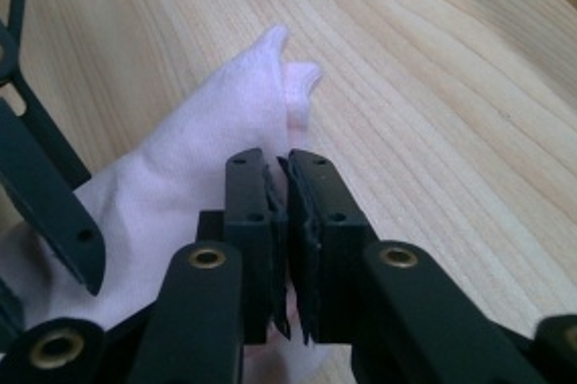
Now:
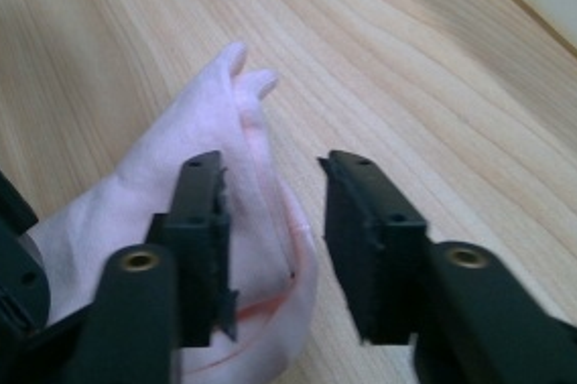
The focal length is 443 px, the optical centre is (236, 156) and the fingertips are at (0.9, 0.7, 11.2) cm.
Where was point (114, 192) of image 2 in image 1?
[140, 175]
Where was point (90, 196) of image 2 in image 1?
[109, 176]
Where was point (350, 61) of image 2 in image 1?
[385, 48]
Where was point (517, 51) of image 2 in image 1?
[562, 47]
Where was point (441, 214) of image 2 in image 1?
[480, 215]
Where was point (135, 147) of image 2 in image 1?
[164, 127]
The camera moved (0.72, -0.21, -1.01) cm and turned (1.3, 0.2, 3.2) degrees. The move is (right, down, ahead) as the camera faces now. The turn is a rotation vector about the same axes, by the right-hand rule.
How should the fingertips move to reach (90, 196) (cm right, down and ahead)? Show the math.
Match in image 1: (109, 176)
Lens distortion: small
With the camera's turn undone = (109, 176) rotated by (-1.3, -0.2, -3.2) degrees = (109, 193)
Shift in x = 109 - 90 = 19 px
Pixels from centre = 109 - 236 = -127 px
Depth = (focal length · move right - pixels from centre · move ahead) / shift = (443 · 0.72 - (-127) · (-1.01)) / 19 = (318.96 - 128.27) / 19 = 190.69 / 19 = 10.0 cm
Right of the camera = (x - centre x) · depth / focal length = (90 - 236) · 10.0 / 443 = -3.3 cm
Down from the camera = (y - centre y) · depth / focal length = (196 - 156) · 10.0 / 443 = 0.9 cm
From the fingertips = (right, down, depth) - fingertips = (-3.3, 0.9, 10.0) - (0.9, 0.7, 11.2) = (-4.2, 0.2, -1.2) cm
Between the fingers? maybe
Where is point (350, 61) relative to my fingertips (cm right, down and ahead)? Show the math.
Match in image 1: (385, 48)
Lens distortion: small
With the camera's turn undone = (385, 48) rotated by (-1.3, -0.2, -3.2) degrees = (377, 51)
Shift in x = 377 - 350 = 27 px
Pixels from centre = 377 - 236 = 141 px
Depth = (focal length · move right - pixels from centre · move ahead) / shift = (443 · 0.72 - 141 · (-1.01)) / 27 = (318.96 - (-142.41)) / 27 = 461.37 / 27 = 17.1 cm
Right of the camera = (x - centre x) · depth / focal length = (350 - 236) · 17.1 / 443 = 4.4 cm
Down from the camera = (y - centre y) · depth / focal length = (61 - 156) · 17.1 / 443 = -3.7 cm
From the fingertips = (right, down, depth) - fingertips = (4.4, -3.7, 17.1) - (0.9, 0.7, 11.2) = (3.5, -4.4, 5.9) cm
Between the fingers? no
